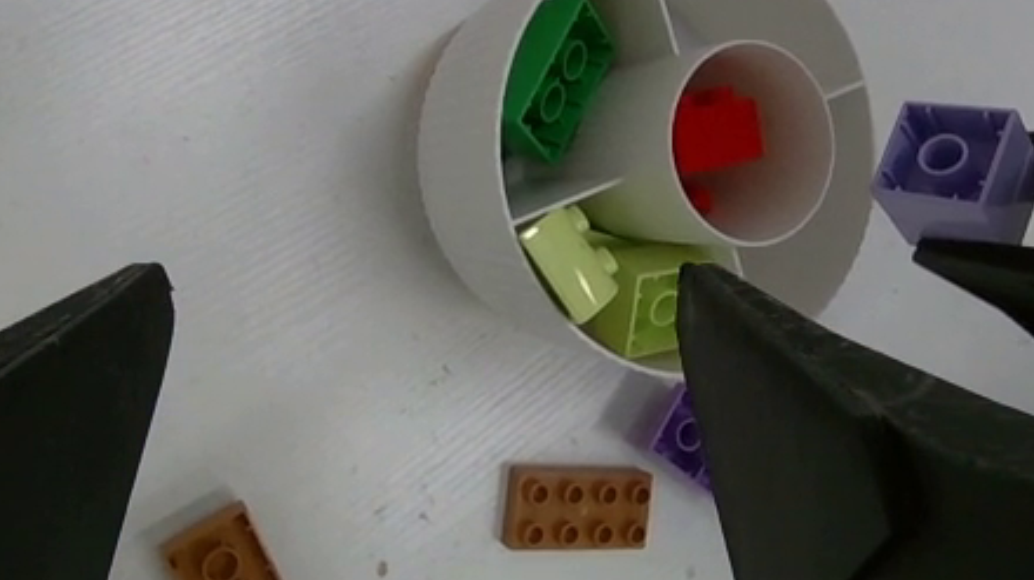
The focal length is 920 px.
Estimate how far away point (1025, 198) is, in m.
0.266
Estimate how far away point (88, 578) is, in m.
0.117
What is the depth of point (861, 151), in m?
0.326
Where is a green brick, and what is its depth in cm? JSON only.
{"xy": [565, 55], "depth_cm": 29.2}
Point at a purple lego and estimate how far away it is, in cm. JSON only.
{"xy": [955, 177], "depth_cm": 25.6}
